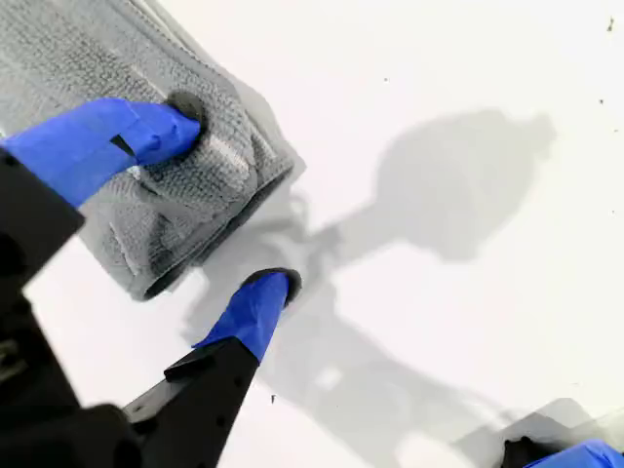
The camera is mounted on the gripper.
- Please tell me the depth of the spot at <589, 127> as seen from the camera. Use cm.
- Estimated at 14.1cm.
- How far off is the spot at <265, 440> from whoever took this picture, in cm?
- I'd estimate 22.7cm.
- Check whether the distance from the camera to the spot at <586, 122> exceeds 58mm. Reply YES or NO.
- YES
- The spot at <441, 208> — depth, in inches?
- Close to 6.5in.
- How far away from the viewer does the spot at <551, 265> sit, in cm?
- 16.0cm from the camera.
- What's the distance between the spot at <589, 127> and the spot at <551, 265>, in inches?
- Roughly 1.9in.
